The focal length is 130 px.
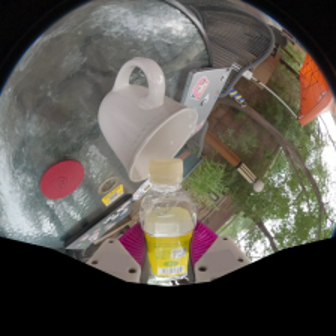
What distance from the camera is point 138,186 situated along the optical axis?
1.686ft

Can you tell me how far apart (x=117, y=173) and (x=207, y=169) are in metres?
0.331

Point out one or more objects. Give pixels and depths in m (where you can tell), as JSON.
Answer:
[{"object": "small clear bottle", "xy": [167, 225]}, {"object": "red round disc", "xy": [62, 180], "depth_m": 0.161}, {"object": "white mug", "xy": [143, 119], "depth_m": 0.106}, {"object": "small yellow sticker", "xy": [113, 191], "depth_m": 0.360}]

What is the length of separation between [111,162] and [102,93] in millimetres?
158

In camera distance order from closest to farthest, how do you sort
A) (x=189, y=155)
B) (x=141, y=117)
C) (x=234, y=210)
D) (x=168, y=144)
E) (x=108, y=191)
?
(x=141, y=117), (x=168, y=144), (x=108, y=191), (x=189, y=155), (x=234, y=210)

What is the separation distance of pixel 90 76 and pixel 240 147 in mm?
3050

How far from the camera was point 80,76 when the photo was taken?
84mm

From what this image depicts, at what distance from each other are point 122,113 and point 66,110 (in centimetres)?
7.3

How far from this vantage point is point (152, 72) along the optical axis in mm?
87

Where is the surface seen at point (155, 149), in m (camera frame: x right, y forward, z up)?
(-0.018, 0.174, 0.024)

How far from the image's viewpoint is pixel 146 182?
55.1 cm

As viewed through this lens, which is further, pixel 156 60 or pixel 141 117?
pixel 156 60

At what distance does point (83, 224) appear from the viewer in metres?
0.335

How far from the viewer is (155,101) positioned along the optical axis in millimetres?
105

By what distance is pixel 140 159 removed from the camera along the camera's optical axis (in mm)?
157

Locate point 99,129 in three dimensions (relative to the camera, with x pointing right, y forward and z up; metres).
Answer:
(-0.103, 0.171, 0.056)

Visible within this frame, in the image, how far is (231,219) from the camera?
282.9 centimetres

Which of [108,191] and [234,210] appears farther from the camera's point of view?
[234,210]
